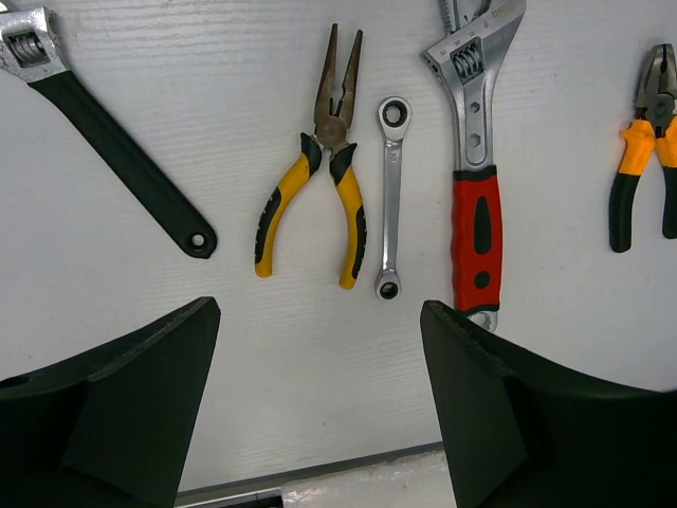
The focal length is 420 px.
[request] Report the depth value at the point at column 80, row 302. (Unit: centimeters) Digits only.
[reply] 27.1
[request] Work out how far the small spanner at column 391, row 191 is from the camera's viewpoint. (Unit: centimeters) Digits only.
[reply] 27.6
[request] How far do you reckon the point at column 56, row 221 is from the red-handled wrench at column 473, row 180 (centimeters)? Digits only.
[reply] 26.5
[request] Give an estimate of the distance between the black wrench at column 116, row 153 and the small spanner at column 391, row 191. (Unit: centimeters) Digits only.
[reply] 17.0
